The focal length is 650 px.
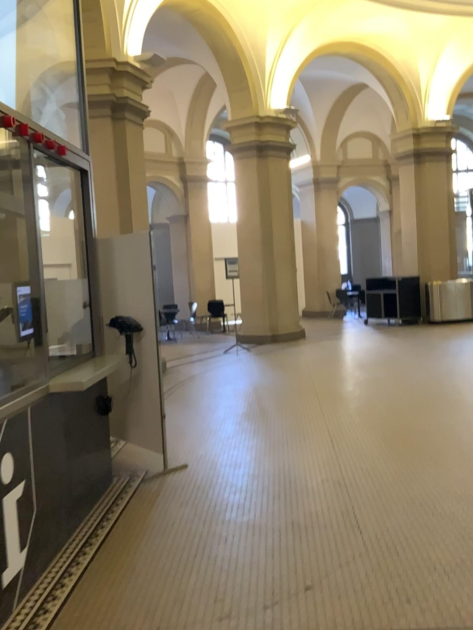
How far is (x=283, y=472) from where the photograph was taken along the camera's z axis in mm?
4995

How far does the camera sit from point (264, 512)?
4.26 meters

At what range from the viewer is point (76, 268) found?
4867 millimetres

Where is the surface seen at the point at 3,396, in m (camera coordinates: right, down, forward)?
(-1.12, 0.39, 3.17)

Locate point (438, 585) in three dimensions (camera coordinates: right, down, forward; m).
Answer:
(0.98, 1.31, 3.17)

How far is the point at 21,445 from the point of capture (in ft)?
10.9

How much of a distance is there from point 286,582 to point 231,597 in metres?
0.30

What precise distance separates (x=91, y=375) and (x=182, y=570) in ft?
4.53

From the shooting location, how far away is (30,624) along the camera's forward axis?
9.99ft

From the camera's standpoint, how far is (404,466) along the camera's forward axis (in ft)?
16.2

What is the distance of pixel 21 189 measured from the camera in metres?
3.70

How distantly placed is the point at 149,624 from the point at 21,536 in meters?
0.82

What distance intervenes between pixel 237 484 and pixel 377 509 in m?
1.09

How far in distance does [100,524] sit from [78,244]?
6.65ft

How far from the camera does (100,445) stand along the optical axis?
4.83 meters

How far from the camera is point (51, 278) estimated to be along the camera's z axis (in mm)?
4170

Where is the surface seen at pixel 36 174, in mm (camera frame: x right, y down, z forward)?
(-1154, -812, 3756)
